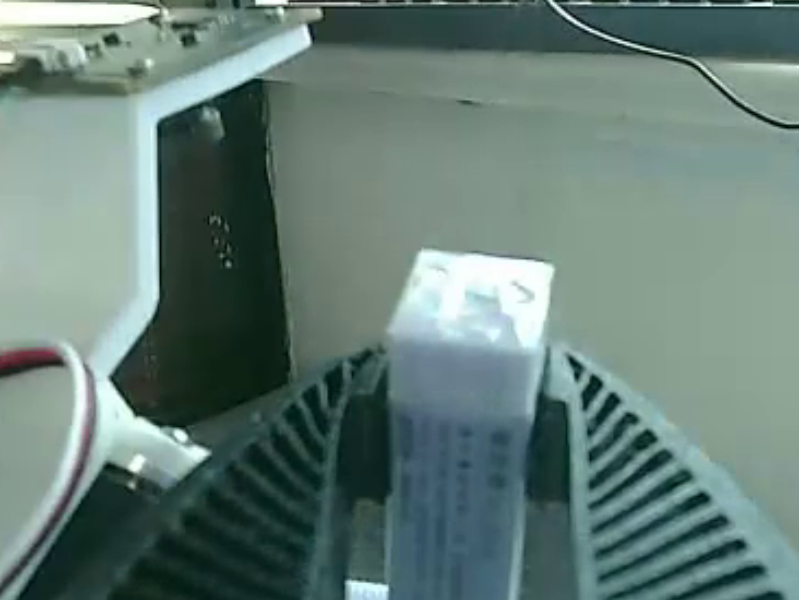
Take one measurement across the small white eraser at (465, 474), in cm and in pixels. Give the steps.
Actual size ~ 1.6 cm
Endpoints: (394, 466), (522, 481)
Size in pixels = sqrt((522 - 394)**2 + (481 - 466)**2) = 129 px
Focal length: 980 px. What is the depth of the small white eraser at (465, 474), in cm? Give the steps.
Depth = focal length * actual size / size in pixels = 980 * 1.6 / 129 = 12.2 cm
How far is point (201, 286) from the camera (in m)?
0.673
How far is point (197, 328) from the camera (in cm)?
67.7
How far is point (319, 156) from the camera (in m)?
0.643
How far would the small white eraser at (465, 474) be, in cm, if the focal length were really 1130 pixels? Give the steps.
Depth = focal length * actual size / size in pixels = 1130 * 1.6 / 129 = 14.0 cm
